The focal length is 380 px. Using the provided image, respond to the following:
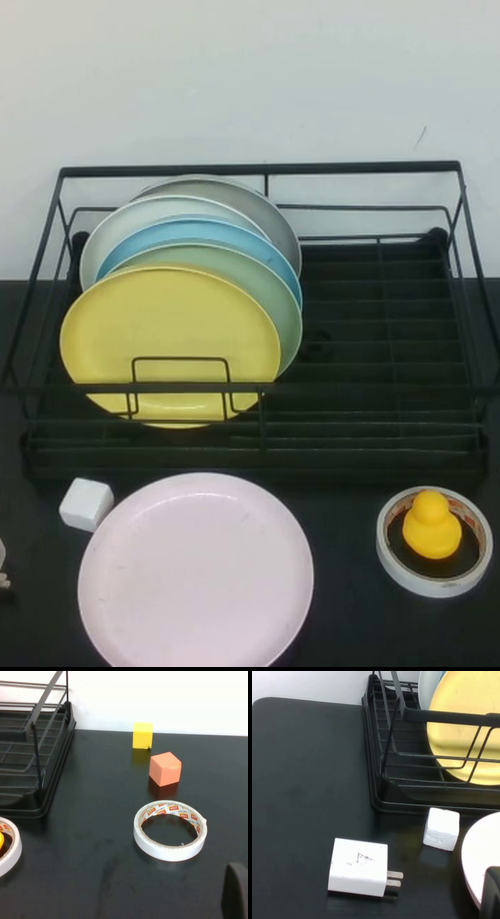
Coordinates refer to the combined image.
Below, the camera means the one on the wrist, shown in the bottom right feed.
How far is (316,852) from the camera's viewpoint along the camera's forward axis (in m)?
0.397

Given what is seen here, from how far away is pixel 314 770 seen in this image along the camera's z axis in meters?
0.510

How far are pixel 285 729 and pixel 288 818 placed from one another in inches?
7.98

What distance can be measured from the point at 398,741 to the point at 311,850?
0.837 feet

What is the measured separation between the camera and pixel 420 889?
1.243 ft

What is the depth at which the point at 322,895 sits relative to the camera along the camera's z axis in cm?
35.6

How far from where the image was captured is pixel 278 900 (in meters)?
0.345

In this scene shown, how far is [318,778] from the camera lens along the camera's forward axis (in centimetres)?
49.8

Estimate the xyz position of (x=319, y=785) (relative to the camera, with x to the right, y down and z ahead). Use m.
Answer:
(-0.072, -0.012, 0.486)

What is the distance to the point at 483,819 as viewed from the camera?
0.432 metres

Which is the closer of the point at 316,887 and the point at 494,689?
the point at 316,887

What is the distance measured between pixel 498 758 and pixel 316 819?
24.2cm

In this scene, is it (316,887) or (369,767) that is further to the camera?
(369,767)

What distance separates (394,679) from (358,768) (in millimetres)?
138

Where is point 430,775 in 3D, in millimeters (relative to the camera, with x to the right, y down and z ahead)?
(74, -27, 528)

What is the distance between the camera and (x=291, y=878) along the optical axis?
366 millimetres

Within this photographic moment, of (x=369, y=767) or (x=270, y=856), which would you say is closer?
(x=270, y=856)
